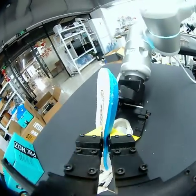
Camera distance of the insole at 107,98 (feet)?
0.3 feet
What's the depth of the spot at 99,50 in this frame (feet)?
11.1 feet
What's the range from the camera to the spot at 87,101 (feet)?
1.4 feet
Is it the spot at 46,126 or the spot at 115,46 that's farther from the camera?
the spot at 115,46
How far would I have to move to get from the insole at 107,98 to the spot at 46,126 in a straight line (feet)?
1.6 feet
